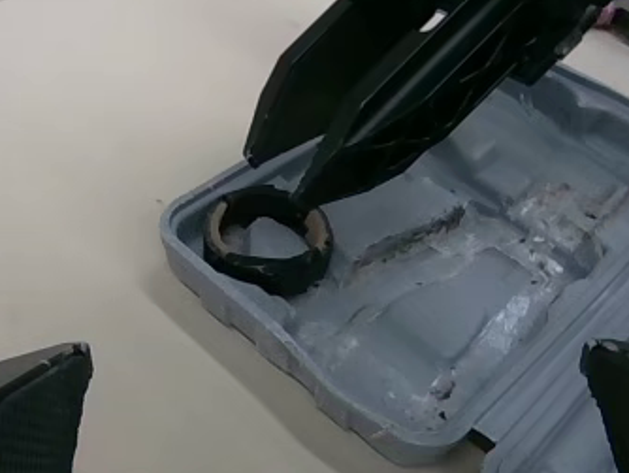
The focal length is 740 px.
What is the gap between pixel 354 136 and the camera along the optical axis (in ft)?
0.622

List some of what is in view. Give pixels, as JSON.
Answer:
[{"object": "black ring-shaped tape roll", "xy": [262, 268]}]

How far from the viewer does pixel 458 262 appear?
0.882 feet

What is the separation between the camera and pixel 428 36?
0.192 metres

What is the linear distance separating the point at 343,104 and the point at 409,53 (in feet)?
0.068

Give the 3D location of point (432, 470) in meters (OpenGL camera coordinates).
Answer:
(0.034, -0.068, -0.215)

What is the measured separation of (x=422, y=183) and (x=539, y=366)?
0.092 metres

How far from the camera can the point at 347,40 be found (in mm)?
218

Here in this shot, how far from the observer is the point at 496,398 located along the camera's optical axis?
21.4 cm

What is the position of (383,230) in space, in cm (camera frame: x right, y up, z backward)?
(2.3, 0.2, -27.0)

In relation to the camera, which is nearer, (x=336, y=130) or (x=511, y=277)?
(x=336, y=130)

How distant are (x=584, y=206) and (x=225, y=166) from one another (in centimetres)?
14.3

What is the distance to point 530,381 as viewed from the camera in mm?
221

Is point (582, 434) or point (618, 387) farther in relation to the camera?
point (582, 434)

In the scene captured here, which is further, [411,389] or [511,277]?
[511,277]

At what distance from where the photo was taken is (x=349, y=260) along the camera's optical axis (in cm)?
25.8

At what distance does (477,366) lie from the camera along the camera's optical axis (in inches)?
9.26

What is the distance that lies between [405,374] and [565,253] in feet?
0.285
